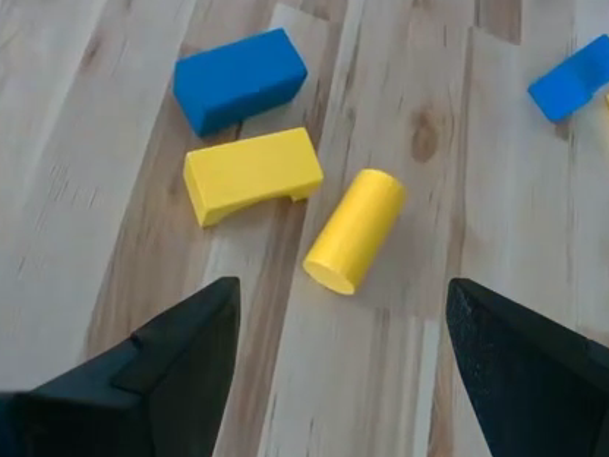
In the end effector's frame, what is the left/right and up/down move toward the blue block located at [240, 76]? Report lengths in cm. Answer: Left by 4.4 centimeters, up by 4.2 centimeters.
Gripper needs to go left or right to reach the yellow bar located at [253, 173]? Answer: Left.
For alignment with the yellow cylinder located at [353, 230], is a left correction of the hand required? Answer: No.
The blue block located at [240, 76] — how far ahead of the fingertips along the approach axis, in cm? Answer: About 14.3 centimeters.
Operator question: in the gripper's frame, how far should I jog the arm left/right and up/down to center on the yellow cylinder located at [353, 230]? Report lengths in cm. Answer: Right by 1.1 centimeters, down by 2.8 centimeters.
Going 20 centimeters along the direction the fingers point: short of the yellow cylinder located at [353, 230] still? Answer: No.
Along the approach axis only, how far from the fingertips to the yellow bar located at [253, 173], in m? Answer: About 0.118 meters.
